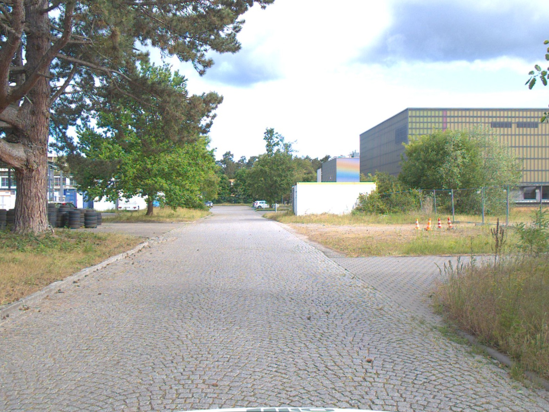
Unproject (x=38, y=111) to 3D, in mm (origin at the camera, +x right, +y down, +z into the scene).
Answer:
(-7214, -2750, 16751)

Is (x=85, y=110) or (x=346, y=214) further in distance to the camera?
(x=346, y=214)

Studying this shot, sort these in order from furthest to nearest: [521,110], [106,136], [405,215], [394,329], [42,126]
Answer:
[521,110] > [106,136] > [405,215] > [42,126] > [394,329]

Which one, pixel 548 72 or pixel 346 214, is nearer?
pixel 548 72

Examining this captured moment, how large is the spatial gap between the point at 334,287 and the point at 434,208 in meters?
33.7

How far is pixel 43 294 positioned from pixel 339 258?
27.2 ft

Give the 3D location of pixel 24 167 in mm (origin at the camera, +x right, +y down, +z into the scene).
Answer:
(-7573, -1103, 16620)

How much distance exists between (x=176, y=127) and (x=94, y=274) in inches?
362

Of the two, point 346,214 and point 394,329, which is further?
point 346,214

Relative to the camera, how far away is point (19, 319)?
7.62 metres

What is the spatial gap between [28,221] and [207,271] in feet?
25.2

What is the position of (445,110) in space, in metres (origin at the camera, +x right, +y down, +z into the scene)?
(17.67, -9.41, 57.63)

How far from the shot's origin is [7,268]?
10.4 m

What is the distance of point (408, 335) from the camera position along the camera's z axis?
21.4ft

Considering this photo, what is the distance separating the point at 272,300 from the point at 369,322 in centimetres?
204

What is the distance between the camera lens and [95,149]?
41448 mm

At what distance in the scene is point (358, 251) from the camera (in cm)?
1695

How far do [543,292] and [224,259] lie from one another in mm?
9004

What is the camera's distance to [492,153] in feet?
142

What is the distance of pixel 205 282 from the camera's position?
10.4 meters

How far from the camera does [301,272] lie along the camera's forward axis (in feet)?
39.1

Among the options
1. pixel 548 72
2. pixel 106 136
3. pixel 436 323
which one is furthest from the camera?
pixel 106 136

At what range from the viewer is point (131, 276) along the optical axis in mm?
11523
